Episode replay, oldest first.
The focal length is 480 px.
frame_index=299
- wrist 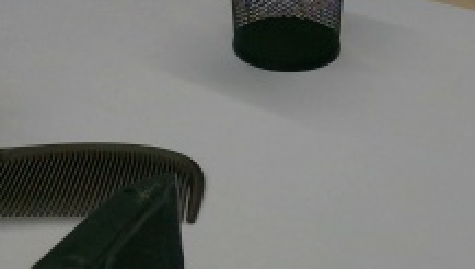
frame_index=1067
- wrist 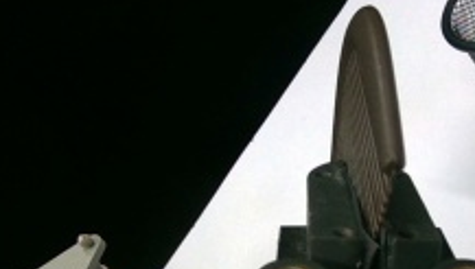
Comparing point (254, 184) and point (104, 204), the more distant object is point (104, 204).
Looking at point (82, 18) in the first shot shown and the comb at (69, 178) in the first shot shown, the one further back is point (82, 18) in the first shot shown.
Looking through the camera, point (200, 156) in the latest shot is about 132.4 cm away.
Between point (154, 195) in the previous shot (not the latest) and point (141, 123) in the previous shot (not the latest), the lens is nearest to point (154, 195) in the previous shot (not the latest).
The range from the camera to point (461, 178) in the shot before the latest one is 24.5 cm.
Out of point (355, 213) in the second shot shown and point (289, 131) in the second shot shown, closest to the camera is point (355, 213) in the second shot shown.
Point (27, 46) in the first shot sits 38.6 cm from the camera.
